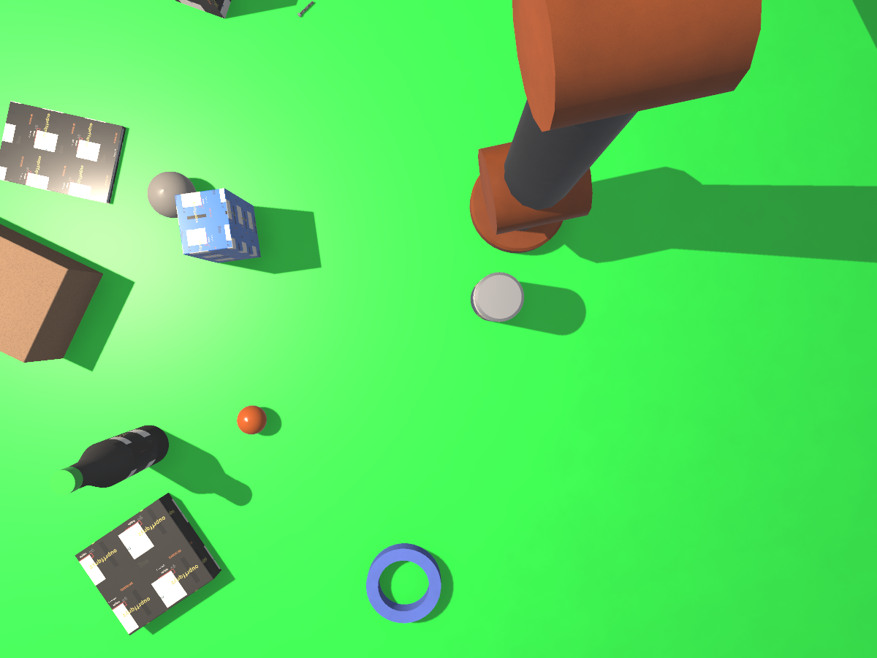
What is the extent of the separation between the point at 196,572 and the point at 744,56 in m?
0.943

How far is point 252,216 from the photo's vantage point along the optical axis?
98.0cm

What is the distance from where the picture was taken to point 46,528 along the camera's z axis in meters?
1.003

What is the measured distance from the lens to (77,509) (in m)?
1.003

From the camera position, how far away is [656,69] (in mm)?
374

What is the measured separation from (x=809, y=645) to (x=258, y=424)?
0.896 metres

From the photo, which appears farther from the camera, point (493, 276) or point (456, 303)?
point (456, 303)

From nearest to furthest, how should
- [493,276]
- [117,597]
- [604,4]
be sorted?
[604,4] → [493,276] → [117,597]

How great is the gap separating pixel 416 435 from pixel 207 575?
36.7 cm

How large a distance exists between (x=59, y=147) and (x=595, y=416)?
0.896 meters

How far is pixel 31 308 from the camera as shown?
902 millimetres

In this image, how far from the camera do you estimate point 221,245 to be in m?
0.860

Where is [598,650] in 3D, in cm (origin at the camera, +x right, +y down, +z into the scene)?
(24.4, 48.9, 100.6)

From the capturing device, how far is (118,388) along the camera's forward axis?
1.000m

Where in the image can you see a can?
[497, 297]

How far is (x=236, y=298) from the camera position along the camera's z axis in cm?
99.8

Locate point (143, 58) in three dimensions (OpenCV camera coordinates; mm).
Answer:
(-442, -406, 992)

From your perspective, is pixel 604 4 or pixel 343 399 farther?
pixel 343 399
